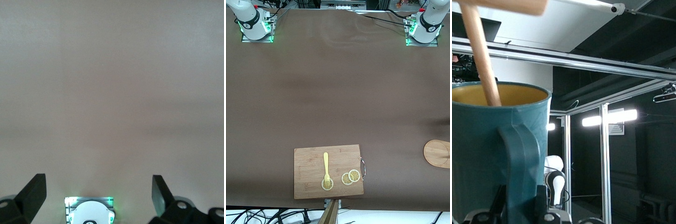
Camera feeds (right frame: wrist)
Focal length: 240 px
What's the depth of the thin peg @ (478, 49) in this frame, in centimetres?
14.2 cm
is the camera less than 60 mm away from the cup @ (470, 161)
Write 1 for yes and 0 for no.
0
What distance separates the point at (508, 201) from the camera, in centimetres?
12.6 cm
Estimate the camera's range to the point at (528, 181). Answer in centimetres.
12.6 cm
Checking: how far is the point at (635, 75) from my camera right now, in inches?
39.3 in
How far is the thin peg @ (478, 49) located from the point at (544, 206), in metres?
0.100 m
